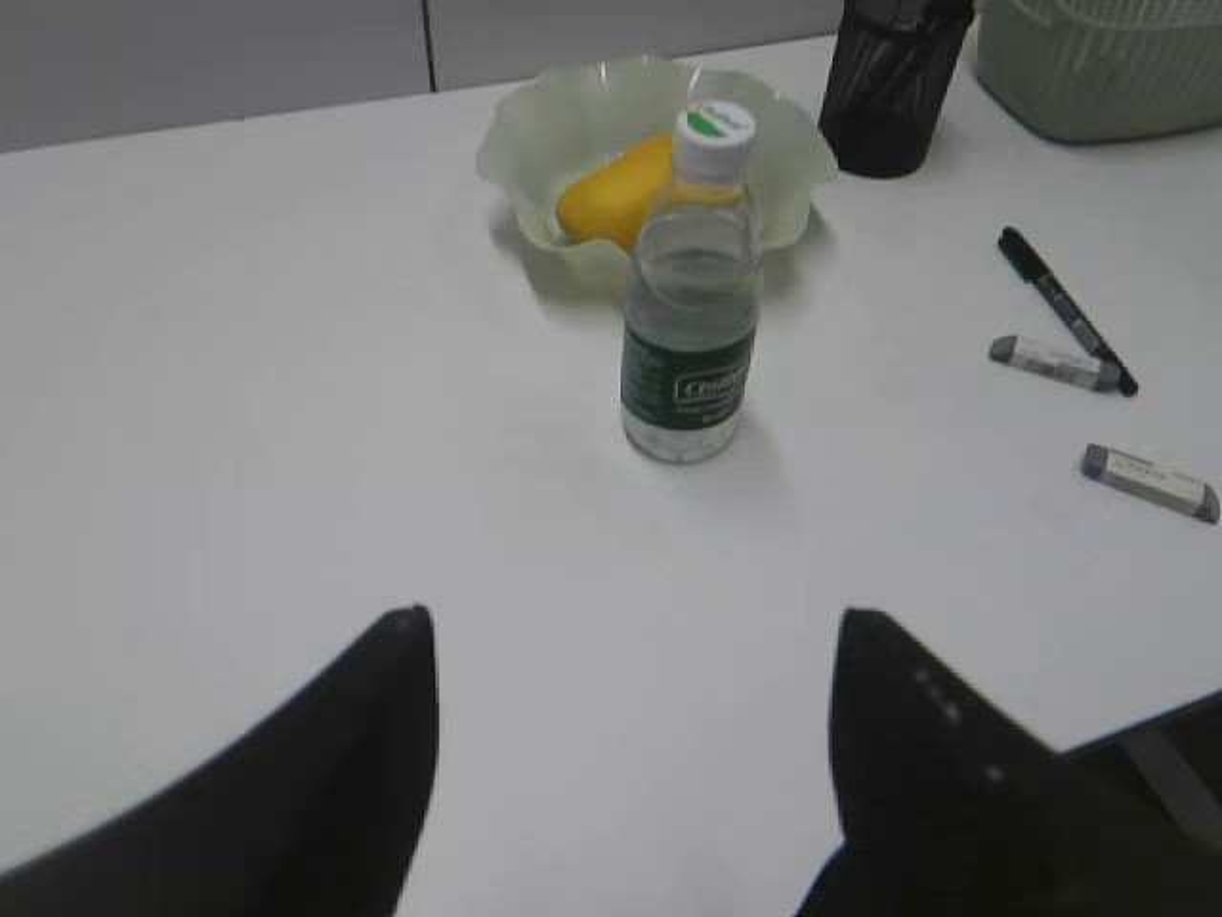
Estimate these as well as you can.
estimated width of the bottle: 5 centimetres
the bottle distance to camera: 39 centimetres
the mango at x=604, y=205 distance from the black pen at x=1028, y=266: 26 centimetres
